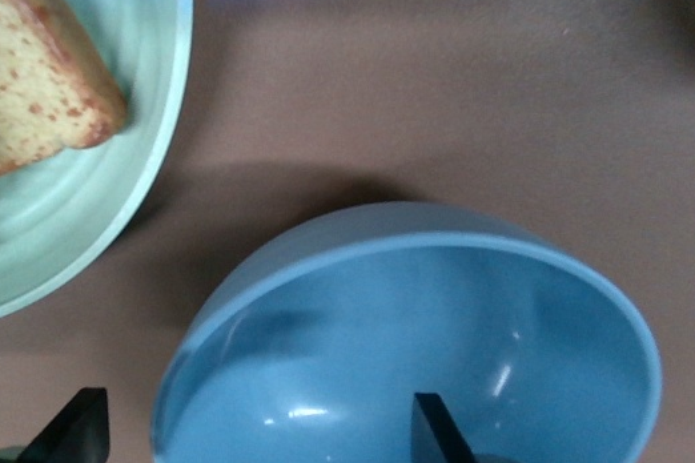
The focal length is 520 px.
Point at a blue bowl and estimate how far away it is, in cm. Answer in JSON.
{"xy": [376, 305], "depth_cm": 18.2}
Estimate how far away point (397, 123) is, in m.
0.153
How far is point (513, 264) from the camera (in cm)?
16.0
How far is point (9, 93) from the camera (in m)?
0.119
